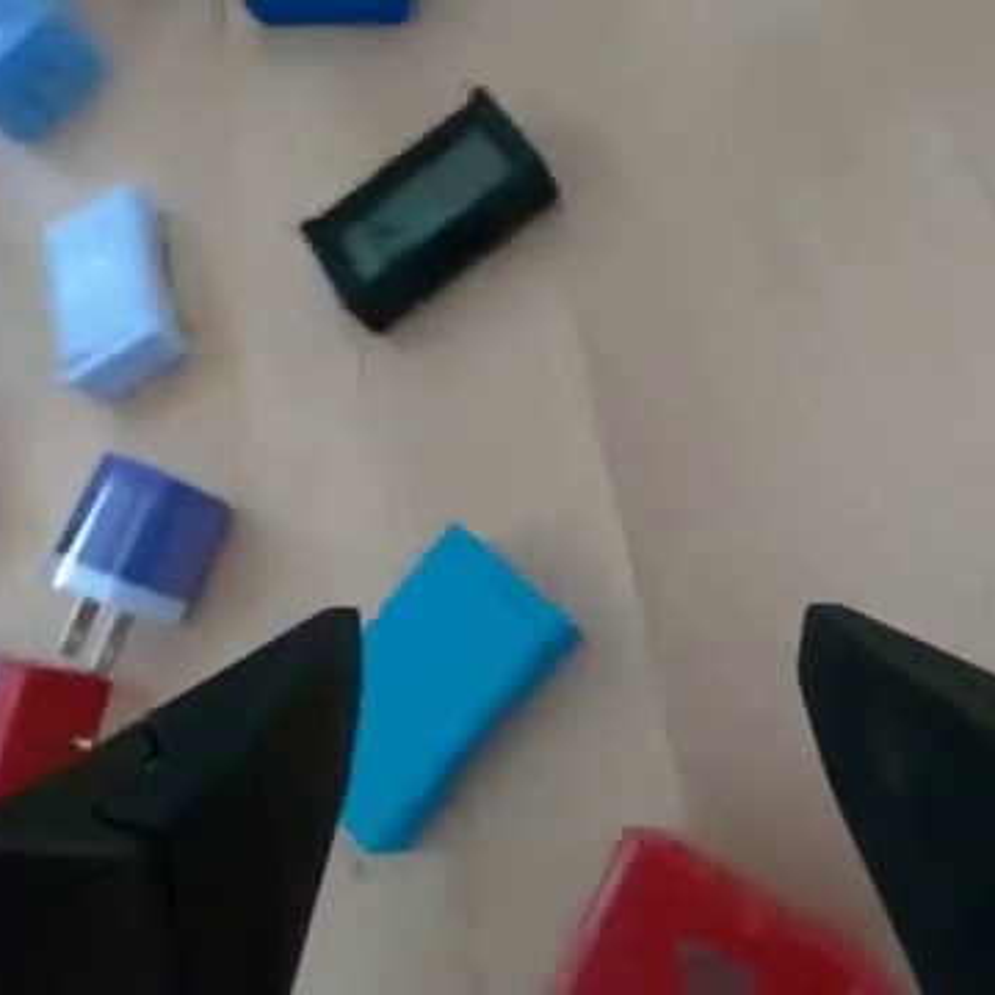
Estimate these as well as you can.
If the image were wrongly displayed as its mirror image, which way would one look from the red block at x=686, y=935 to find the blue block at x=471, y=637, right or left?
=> right
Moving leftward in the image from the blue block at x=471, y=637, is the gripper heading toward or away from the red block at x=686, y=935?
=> away from
